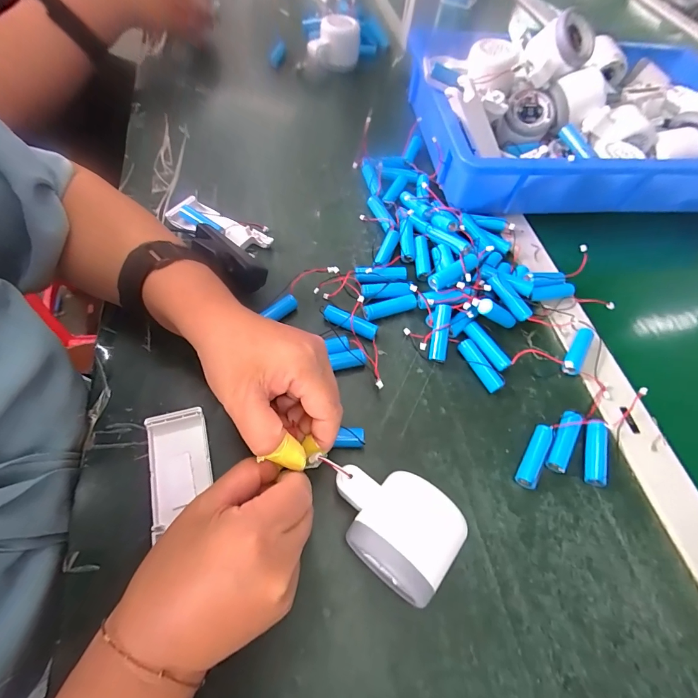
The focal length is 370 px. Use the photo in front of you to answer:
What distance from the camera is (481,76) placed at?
16.36 inches

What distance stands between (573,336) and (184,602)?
363 mm

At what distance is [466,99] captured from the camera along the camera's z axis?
1.318 feet

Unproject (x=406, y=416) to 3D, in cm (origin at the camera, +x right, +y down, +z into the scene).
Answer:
(4.7, 5.5, 30.0)

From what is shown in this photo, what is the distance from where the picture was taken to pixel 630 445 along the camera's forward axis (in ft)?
0.990

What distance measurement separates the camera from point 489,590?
0.802 feet

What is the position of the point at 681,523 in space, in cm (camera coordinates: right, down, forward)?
(25.0, 13.1, 27.6)

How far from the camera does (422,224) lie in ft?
1.289

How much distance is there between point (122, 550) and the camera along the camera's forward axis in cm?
23.7

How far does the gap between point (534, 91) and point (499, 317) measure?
11.74 inches

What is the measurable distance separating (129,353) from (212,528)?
18.6 centimetres

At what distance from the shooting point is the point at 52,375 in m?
0.250

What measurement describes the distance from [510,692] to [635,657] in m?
0.087

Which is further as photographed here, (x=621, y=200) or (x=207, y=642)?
(x=621, y=200)

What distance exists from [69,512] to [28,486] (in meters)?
0.036

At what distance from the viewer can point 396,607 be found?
0.777 feet

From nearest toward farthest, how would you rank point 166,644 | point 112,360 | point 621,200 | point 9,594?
1. point 166,644
2. point 9,594
3. point 112,360
4. point 621,200

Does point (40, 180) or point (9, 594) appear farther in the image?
point (40, 180)

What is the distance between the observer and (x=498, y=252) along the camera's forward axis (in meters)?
0.379

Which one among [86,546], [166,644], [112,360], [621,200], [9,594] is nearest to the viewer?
[166,644]

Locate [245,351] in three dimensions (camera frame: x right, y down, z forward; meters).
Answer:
(-0.063, 0.002, 0.226)

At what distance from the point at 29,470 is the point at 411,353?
0.280 metres
